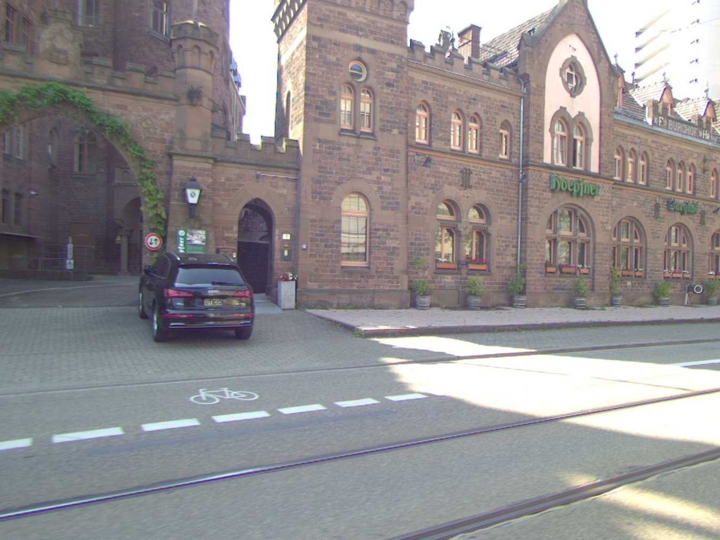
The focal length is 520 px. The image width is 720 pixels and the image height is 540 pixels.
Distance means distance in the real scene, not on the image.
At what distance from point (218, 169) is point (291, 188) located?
84.9 inches

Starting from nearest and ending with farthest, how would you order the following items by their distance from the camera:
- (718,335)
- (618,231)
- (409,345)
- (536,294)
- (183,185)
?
1. (409,345)
2. (183,185)
3. (718,335)
4. (536,294)
5. (618,231)

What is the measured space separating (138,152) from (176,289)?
610 centimetres

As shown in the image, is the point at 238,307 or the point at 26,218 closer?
the point at 238,307

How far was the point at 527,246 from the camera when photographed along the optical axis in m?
19.7

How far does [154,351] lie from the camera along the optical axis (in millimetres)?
9098

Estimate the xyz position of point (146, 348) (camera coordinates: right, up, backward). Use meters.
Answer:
(-3.77, -1.33, -9.38)

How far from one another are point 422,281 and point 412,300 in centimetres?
69

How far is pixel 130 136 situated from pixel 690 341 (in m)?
15.5

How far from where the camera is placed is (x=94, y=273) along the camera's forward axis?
84.4 feet

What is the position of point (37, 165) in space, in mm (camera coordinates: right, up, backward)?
(-15510, 4841, -25731)

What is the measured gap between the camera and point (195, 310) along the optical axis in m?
9.76

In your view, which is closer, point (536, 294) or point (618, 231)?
point (536, 294)

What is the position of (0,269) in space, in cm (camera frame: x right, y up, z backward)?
(-1490, 2, -2213)

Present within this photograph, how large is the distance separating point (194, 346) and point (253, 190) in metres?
6.69

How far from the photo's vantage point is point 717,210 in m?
27.3

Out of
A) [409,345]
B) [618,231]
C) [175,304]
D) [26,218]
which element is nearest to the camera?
[175,304]

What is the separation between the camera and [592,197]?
21.5 m

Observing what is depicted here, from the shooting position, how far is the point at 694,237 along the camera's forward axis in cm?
2620

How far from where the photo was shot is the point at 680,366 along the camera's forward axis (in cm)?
891

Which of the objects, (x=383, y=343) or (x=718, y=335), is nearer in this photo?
(x=383, y=343)

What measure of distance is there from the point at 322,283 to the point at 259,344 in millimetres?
5854

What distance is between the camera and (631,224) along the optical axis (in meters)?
23.9
